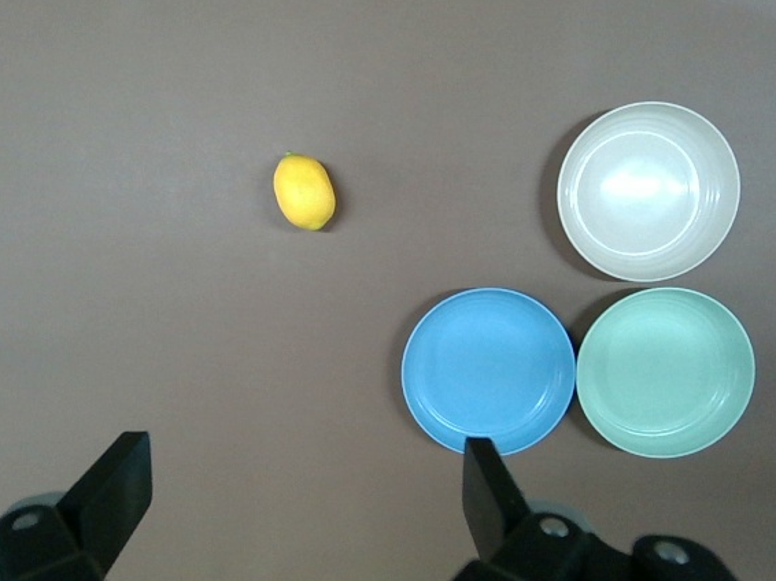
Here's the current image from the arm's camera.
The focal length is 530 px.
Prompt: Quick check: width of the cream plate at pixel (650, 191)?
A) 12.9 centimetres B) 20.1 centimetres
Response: B)

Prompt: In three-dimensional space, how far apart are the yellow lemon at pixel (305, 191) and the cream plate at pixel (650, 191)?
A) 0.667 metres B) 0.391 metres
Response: B)

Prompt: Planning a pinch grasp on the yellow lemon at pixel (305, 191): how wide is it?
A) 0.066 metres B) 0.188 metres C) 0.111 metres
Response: A)

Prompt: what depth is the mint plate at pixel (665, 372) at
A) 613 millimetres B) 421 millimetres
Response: A)

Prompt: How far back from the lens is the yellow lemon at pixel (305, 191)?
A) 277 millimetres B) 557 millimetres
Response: B)

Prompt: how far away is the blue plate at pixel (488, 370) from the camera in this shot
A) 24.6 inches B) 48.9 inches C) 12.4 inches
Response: A)

